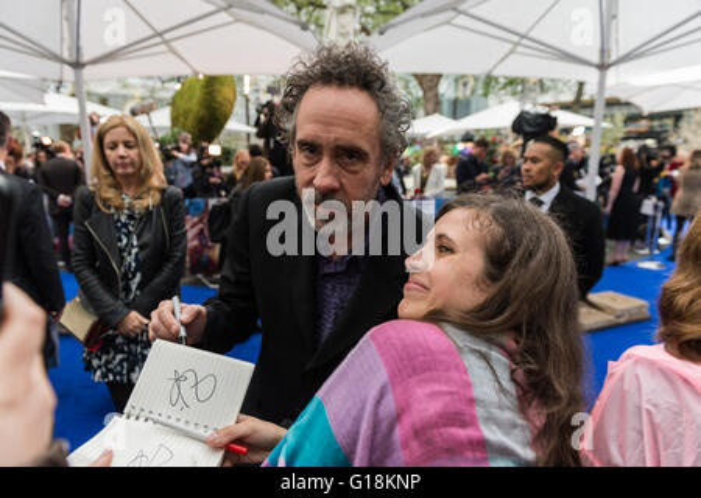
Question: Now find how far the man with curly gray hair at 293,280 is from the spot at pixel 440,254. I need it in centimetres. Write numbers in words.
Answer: thirty-four centimetres

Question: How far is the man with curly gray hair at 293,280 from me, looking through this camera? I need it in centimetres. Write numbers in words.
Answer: one hundred eight centimetres

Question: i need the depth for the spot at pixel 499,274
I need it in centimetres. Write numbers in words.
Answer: eighty-four centimetres

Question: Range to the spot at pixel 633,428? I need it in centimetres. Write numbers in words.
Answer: ninety-two centimetres

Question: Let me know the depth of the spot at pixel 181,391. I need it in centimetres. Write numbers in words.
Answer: eighty-four centimetres

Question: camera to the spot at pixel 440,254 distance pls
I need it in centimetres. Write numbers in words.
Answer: eighty-seven centimetres

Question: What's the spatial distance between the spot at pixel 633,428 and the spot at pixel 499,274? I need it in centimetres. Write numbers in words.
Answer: thirty-seven centimetres

